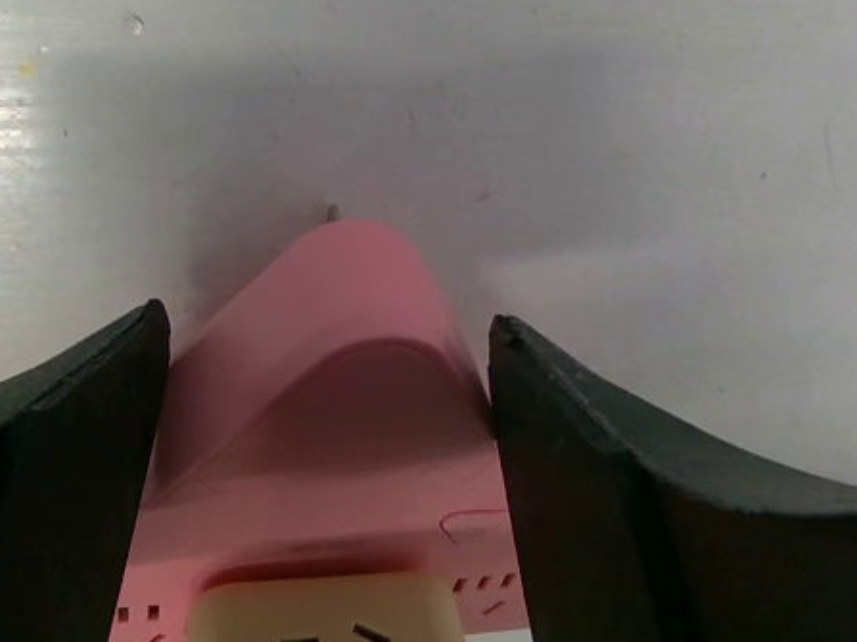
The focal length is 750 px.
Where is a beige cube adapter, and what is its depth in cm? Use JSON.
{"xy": [346, 635], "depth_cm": 14.7}
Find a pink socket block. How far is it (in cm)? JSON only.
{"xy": [328, 449], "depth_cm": 13.5}
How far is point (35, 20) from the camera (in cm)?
13.4
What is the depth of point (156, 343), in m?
0.141
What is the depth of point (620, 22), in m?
0.157
